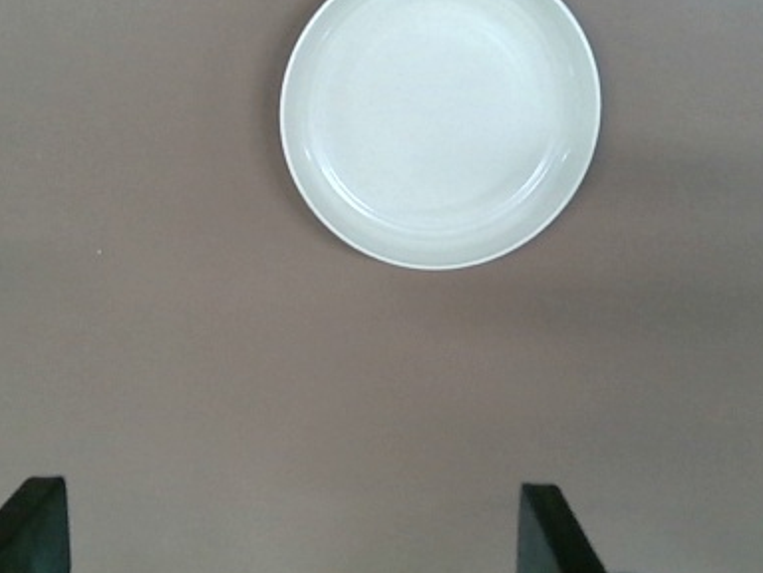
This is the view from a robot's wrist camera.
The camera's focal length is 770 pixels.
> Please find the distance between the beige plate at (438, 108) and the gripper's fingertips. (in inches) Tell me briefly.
The distance separating the beige plate at (438, 108) from the fingertips is 14.1 inches.
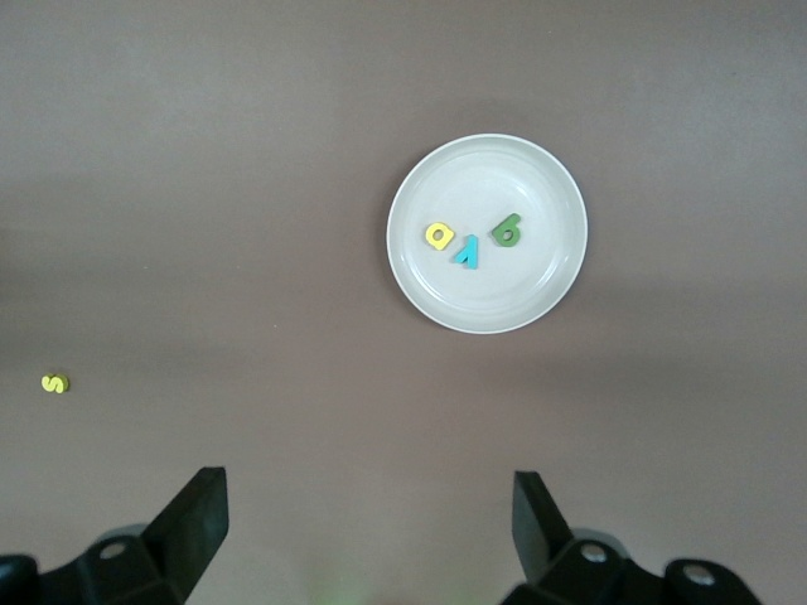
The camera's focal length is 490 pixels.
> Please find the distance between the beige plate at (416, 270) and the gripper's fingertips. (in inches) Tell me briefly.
The distance separating the beige plate at (416, 270) from the fingertips is 14.0 inches.
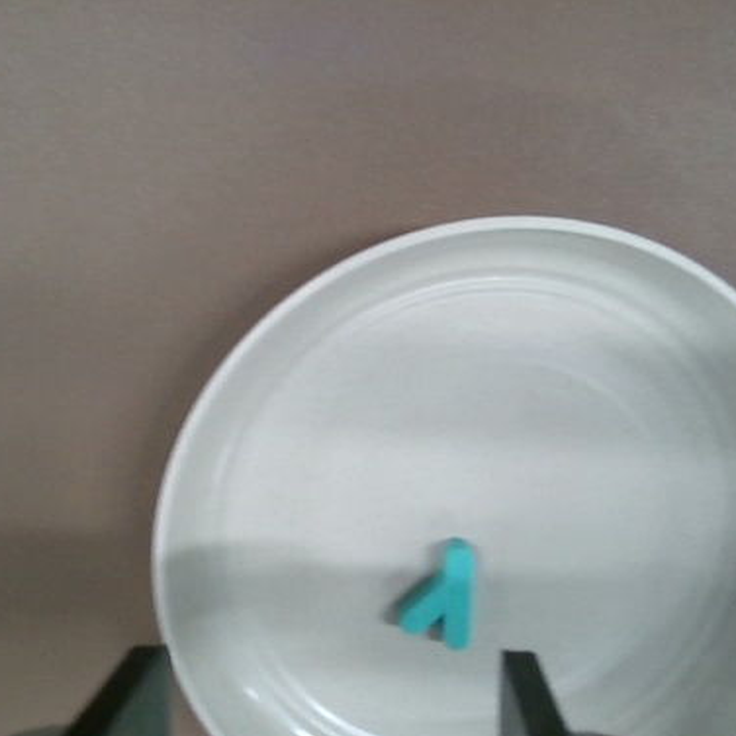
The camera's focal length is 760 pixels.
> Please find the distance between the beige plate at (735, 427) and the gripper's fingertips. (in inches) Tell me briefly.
The distance separating the beige plate at (735, 427) from the fingertips is 5.4 inches.
